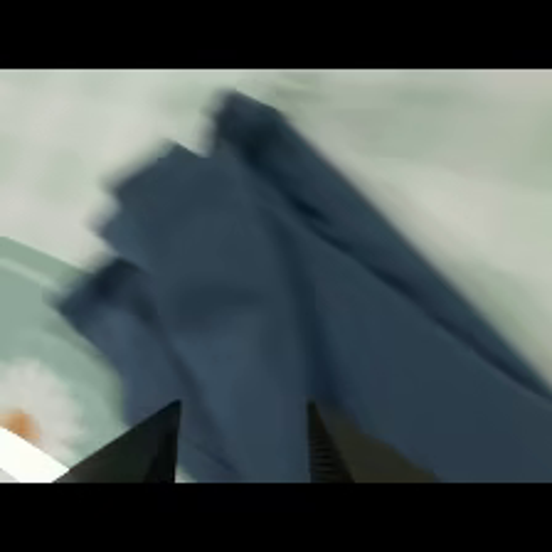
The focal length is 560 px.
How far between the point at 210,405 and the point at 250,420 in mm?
28

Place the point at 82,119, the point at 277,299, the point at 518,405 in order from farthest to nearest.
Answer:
the point at 82,119 > the point at 277,299 > the point at 518,405

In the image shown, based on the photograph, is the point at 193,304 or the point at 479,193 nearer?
the point at 479,193

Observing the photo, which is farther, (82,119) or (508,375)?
(82,119)

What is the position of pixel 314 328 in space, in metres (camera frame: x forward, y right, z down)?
(0.309, 0.041, 0.012)

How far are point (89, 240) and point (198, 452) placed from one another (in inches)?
6.64

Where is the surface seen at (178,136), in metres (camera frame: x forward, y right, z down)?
(0.363, -0.039, -0.110)

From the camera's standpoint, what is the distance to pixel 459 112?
268 millimetres

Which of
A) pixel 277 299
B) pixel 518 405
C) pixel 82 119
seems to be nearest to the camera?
pixel 518 405

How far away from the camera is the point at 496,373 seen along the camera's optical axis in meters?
0.259

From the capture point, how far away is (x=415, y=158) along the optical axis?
0.278 m

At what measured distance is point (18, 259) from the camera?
1.455 ft

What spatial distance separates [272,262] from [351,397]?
87 millimetres

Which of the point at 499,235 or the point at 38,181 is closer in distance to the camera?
the point at 499,235

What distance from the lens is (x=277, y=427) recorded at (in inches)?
12.43

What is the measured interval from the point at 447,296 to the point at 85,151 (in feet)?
0.899

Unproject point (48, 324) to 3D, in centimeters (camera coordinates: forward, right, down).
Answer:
(42.4, -14.4, 1.2)

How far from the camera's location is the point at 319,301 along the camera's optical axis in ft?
1.010

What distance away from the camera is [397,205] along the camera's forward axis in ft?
0.931

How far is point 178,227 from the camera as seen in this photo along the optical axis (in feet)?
1.176

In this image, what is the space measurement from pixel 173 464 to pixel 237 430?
14.9cm

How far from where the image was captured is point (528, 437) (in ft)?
0.825

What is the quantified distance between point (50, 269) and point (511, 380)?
319mm
